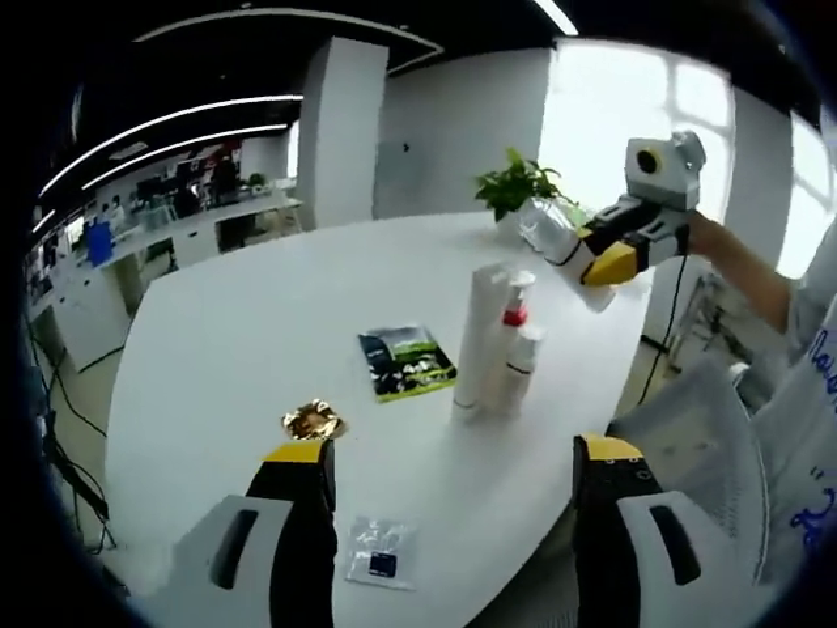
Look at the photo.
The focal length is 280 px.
The gold foil packet, as compared with the potted plant, is found further to the left in the image.
the depth move for the gold foil packet to reach the potted plant, relative to the camera, is farther
In this shot, the vertical image direction of the dark printed sachet with respect to the potted plant is down.
In image terms, the vertical direction the potted plant must move to reach the gold foil packet is down.
versus the dark printed sachet, the potted plant in camera depth: farther
